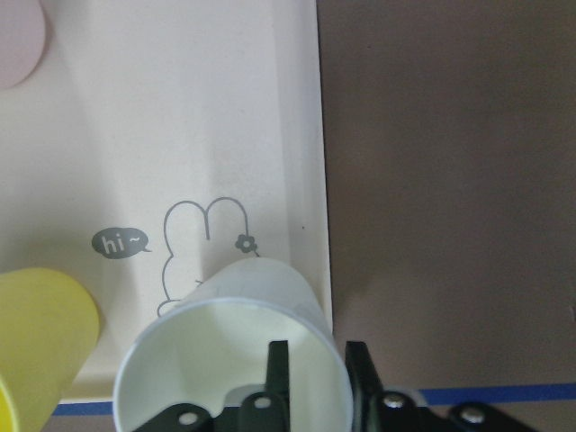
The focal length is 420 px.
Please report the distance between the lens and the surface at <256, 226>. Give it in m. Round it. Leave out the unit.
0.21

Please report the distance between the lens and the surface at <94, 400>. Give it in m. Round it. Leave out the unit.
0.22

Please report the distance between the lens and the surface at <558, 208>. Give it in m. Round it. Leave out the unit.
0.21

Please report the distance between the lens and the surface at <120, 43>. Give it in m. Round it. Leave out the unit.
0.19

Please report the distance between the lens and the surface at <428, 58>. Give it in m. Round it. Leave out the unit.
0.19

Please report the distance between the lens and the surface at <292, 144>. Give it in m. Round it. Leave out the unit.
0.20

